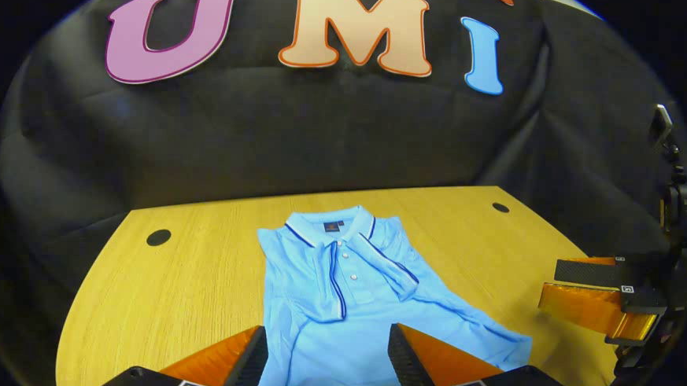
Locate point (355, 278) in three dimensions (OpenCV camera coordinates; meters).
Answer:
(0.018, 0.137, 0.336)

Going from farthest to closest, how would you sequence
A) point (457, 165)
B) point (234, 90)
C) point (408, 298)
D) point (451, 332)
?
1. point (457, 165)
2. point (234, 90)
3. point (408, 298)
4. point (451, 332)

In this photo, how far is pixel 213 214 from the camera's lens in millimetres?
482

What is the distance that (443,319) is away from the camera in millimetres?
272

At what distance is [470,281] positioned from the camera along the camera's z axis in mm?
344

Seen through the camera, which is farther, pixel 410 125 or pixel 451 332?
pixel 410 125

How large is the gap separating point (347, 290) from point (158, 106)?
0.506 m

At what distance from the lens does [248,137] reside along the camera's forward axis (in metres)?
0.467

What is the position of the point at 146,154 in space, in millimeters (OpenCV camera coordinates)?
(-406, -111, 406)

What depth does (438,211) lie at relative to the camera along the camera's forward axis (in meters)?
0.548

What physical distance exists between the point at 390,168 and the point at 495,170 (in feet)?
1.317

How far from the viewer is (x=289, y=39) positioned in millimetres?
380

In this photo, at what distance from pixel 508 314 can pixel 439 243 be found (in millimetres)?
199

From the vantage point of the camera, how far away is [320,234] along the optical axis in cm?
42.4

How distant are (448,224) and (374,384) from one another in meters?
0.395

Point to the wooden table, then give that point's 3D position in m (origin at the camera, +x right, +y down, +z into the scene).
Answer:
[182, 293], at (-0.230, 0.155, 0.279)

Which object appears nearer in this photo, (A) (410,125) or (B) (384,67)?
(B) (384,67)

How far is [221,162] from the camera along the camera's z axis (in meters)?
0.478

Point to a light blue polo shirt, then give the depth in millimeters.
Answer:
(331, 317), 260 millimeters
